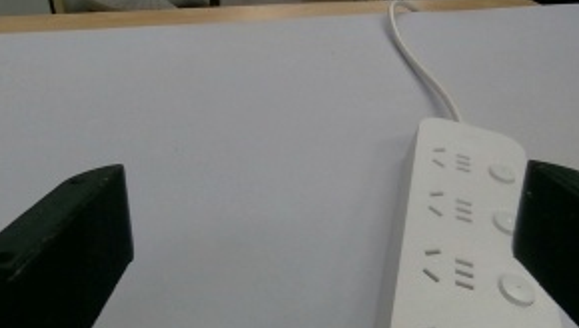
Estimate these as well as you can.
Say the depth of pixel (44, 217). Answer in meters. From the lens, pixel (44, 217) is about 0.072 m away.
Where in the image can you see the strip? (464, 267)
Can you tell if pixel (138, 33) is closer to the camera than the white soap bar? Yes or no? This photo doesn't show any white soap bar.
